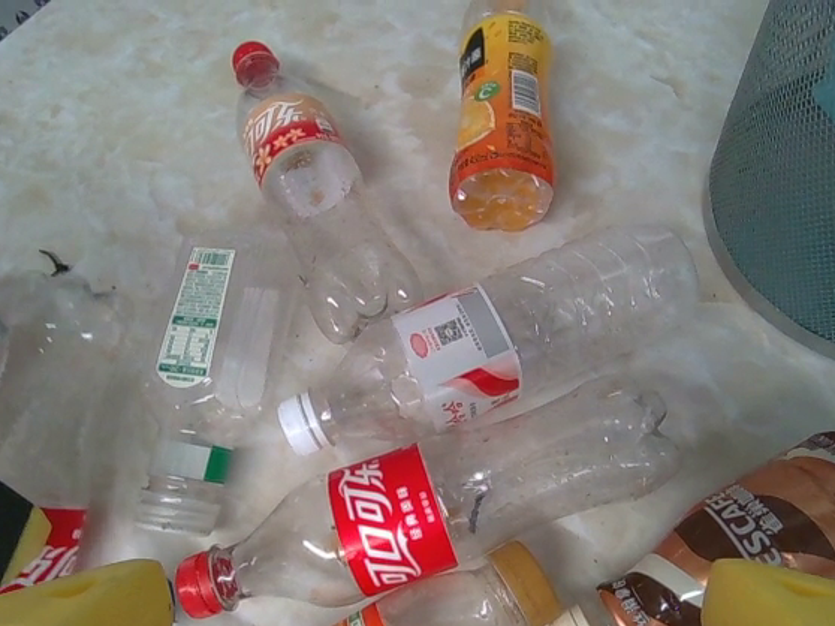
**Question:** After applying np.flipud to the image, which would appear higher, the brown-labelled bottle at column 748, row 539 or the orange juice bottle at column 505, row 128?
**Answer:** The brown-labelled bottle

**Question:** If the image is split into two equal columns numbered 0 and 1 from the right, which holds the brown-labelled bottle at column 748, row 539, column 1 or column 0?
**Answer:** Column 0

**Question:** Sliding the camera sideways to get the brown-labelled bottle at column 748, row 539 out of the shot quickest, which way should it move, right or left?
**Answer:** Left

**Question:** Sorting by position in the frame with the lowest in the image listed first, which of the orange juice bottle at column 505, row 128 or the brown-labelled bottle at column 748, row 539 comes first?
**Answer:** The brown-labelled bottle

